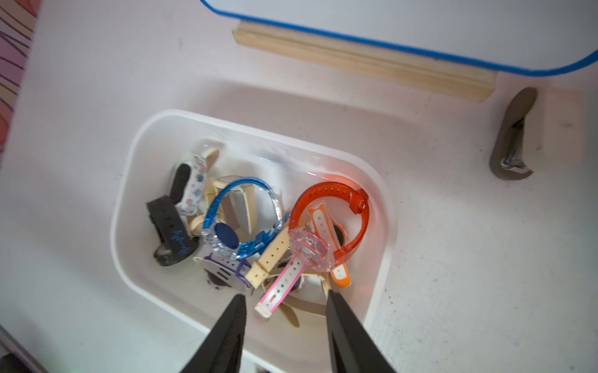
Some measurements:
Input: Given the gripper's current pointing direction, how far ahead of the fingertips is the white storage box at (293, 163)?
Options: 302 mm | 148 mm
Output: 148 mm
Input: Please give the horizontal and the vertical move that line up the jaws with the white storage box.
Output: 2 mm to the right, then 7 mm up
